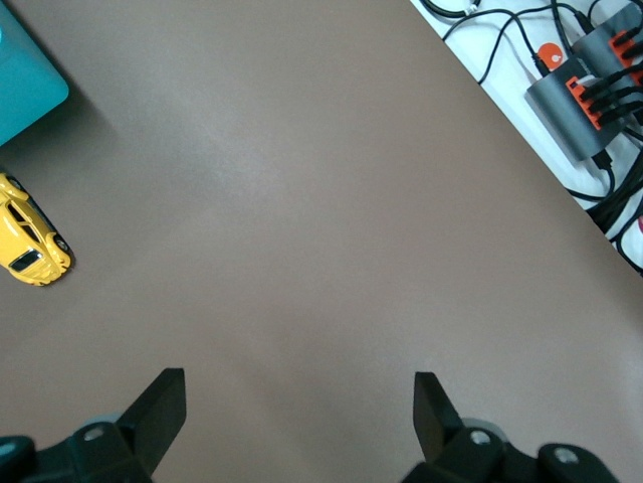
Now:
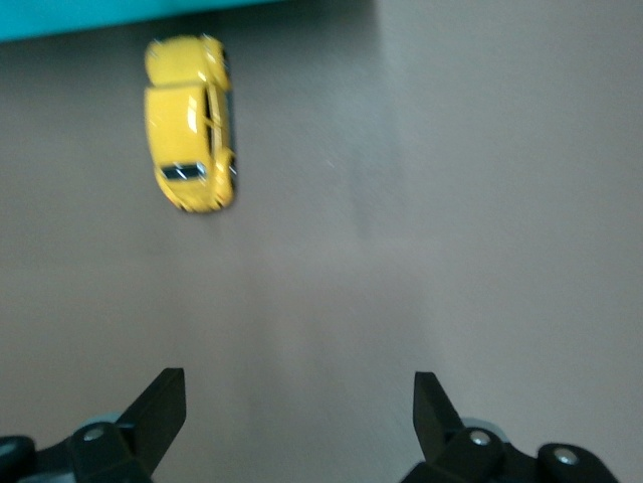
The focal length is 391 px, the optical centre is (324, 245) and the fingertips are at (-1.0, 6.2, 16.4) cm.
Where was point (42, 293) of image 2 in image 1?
out of view
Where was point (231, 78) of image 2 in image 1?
[26, 190]
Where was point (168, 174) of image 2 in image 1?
[17, 268]
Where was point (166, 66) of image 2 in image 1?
out of view
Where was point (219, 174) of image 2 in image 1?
[51, 249]
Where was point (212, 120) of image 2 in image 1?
[26, 221]
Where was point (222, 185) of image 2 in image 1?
[58, 255]
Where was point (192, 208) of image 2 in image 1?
[49, 280]
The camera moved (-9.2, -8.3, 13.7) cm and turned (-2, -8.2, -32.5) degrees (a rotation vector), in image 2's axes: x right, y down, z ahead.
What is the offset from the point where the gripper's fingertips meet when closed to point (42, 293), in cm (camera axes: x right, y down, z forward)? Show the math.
In image 1: out of view, so can't triangulate
Estimated depth ≈ 26.7 cm
Right of the camera ≈ -19.5 cm
Down from the camera ≈ 3.3 cm
From the fingertips = (right, down, depth) - fingertips = (-19.5, 3.3, 26.7) - (-1.0, 6.2, 16.4) = (-18.5, -2.9, 10.3) cm
Between the fingers? no
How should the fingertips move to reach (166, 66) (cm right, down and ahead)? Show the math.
In image 1: out of view, so can't triangulate
Estimated depth ≈ 23.2 cm
Right of the camera = (x - centre x) · depth / focal length = (166 - 324) · 23.2 / 391 = -9.4 cm
Down from the camera = (y - centre y) · depth / focal length = (66 - 245) · 23.2 / 391 = -10.6 cm
From the fingertips = (right, down, depth) - fingertips = (-9.4, -10.6, 23.2) - (-1.0, 6.2, 16.4) = (-8.4, -16.8, 6.8) cm
Between the fingers? no
